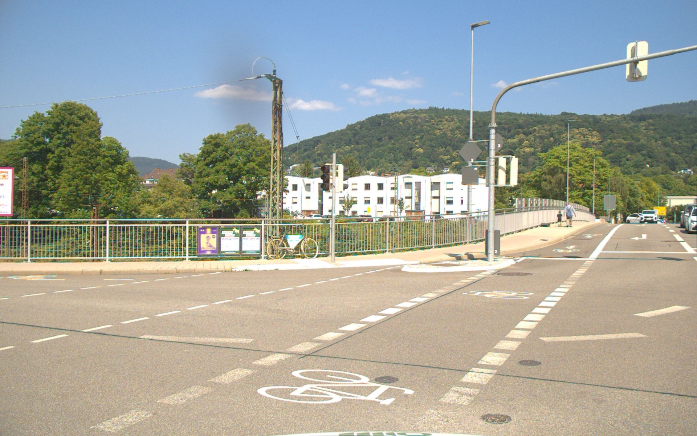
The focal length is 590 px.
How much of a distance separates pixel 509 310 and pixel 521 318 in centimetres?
68

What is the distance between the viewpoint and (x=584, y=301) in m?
10.2

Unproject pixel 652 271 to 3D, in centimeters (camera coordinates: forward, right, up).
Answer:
(1519, 773, -141)

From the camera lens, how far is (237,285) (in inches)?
508

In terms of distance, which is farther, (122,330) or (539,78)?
(539,78)

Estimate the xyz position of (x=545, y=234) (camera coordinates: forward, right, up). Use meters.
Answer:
(30.80, 10.06, -1.01)

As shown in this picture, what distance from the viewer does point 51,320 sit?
8608 mm

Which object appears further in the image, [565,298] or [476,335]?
[565,298]

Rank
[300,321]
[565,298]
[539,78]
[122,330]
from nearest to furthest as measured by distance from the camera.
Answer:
[122,330] < [300,321] < [565,298] < [539,78]

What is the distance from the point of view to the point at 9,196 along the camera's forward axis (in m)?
18.9

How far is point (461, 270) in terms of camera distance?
53.2 feet

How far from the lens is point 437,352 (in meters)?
6.42

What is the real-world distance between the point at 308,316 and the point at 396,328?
5.36 ft

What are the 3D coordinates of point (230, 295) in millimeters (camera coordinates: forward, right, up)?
(11197, -2356, -1466)

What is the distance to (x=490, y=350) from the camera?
668cm

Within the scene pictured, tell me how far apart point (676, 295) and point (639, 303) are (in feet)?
4.63

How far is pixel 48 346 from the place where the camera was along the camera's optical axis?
6939mm

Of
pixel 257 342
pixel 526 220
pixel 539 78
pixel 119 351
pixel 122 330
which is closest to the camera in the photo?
pixel 119 351

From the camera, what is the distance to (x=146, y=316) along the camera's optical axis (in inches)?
350

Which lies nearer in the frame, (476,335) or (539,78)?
(476,335)

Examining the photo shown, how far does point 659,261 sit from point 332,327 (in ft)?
45.3

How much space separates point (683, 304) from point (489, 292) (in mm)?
3320

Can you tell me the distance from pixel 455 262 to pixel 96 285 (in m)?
9.93
